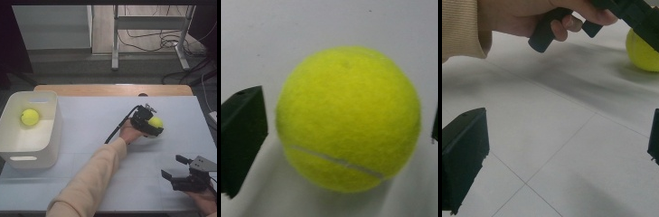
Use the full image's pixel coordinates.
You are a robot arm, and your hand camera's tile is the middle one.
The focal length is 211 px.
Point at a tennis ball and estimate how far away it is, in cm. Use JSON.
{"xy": [348, 118], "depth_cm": 7.1}
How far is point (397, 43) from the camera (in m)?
0.180
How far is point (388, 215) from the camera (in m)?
0.116
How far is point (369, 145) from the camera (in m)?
0.072
